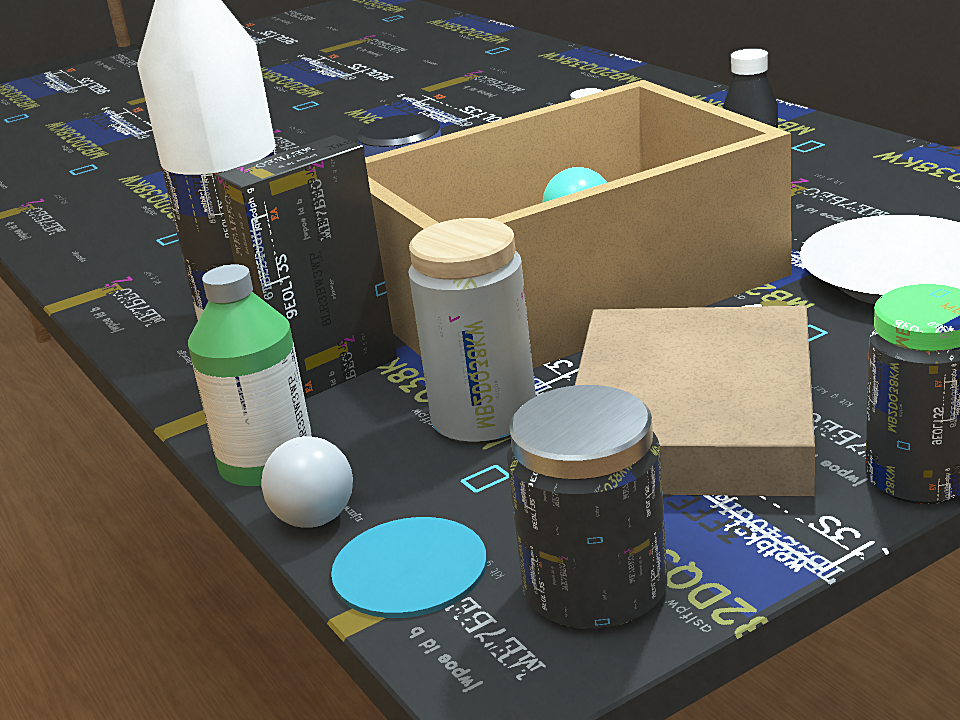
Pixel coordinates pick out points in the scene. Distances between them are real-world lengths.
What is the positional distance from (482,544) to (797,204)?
1.822 feet

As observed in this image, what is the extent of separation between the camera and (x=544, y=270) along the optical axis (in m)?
0.968

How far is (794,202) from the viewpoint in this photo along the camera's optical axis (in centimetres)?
121.5

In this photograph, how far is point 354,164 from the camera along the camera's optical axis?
0.953 metres

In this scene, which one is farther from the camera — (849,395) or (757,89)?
(757,89)

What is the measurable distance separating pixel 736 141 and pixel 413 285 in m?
0.342

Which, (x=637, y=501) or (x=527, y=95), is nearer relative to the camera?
(x=637, y=501)

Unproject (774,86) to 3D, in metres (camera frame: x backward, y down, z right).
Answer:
(-3.209, -0.652, 0.703)

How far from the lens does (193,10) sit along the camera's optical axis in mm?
957

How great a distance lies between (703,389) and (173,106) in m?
0.430

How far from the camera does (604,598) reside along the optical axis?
0.713 m

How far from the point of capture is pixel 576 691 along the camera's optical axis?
2.263ft

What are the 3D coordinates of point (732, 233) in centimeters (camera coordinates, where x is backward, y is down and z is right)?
(-103.9, -9.8, 19.5)

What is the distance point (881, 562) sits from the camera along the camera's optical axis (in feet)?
2.500

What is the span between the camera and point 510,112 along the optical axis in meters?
1.536

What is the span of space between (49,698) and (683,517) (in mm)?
1248

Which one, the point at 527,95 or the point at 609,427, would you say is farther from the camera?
the point at 527,95
